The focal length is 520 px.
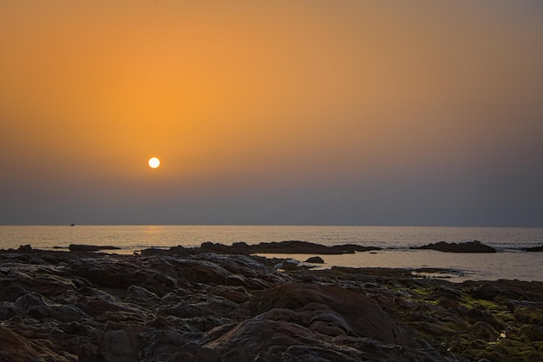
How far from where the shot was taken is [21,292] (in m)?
14.8

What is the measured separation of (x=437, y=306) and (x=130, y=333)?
52.6 ft

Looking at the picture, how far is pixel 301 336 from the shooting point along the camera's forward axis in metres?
7.45

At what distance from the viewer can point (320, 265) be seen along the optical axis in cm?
5975

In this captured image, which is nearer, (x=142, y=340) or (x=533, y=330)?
(x=142, y=340)

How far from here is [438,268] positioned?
58500 millimetres

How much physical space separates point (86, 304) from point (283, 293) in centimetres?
536

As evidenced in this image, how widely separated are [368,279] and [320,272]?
630cm

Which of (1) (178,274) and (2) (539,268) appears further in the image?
(2) (539,268)

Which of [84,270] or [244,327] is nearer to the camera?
[244,327]

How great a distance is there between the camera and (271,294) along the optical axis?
11.8 meters

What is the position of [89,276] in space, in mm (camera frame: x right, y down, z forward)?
(-6750, 3544, 19266)

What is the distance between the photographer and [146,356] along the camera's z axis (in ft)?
26.0

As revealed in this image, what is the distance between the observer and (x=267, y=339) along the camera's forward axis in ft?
23.8

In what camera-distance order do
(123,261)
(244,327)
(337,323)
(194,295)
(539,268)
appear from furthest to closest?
(539,268) → (123,261) → (194,295) → (337,323) → (244,327)

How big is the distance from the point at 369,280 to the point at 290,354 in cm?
2838

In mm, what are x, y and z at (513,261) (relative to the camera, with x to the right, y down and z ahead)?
(36387, 12151, 78125)

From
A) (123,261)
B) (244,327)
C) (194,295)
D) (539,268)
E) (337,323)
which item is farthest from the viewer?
(539,268)

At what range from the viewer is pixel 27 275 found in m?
16.9

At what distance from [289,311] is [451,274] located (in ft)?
154

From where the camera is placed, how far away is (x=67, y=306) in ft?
40.6

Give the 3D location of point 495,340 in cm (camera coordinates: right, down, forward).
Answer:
(714, 508, 1652)

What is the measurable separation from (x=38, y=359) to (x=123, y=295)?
9.80m
